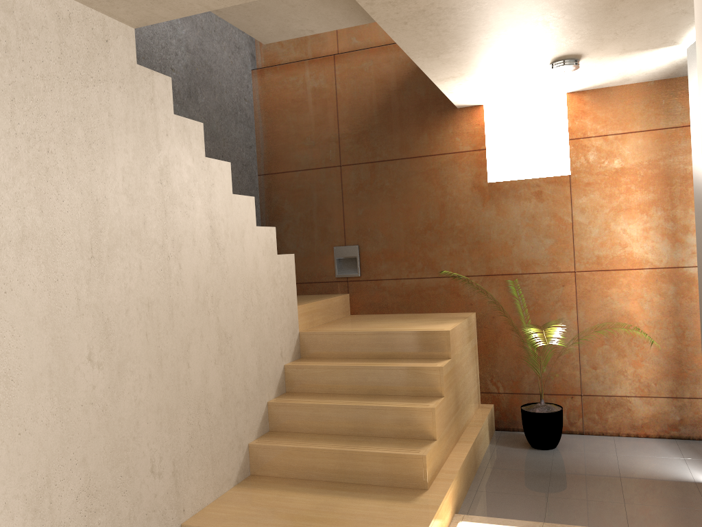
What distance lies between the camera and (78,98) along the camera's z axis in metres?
2.43

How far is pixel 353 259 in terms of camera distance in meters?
5.16

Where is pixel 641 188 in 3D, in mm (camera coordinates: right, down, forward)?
(2058, -532, 4309)

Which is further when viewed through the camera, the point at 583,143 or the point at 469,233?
the point at 469,233

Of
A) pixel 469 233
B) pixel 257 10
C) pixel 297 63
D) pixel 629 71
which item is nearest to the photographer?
pixel 257 10

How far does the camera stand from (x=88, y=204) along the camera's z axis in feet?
8.06

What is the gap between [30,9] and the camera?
2238mm

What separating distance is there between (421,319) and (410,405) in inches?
44.7

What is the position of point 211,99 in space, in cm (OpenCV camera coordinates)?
(-109, -129, 476)

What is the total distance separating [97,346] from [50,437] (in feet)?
1.28

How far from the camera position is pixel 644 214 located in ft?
14.1

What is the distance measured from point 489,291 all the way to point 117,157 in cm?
302

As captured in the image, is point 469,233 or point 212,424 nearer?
point 212,424

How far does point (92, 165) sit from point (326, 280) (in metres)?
2.89

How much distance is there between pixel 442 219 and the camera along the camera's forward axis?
4824 mm

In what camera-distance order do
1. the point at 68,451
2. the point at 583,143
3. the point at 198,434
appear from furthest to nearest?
the point at 583,143
the point at 198,434
the point at 68,451

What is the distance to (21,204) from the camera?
216cm

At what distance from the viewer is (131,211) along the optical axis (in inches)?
106

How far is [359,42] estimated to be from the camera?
5119 mm

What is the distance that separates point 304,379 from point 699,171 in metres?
2.63

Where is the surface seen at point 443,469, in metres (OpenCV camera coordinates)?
(0.52, 1.16, 3.41)

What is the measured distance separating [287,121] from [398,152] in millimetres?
1050

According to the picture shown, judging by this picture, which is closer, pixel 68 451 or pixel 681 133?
pixel 68 451
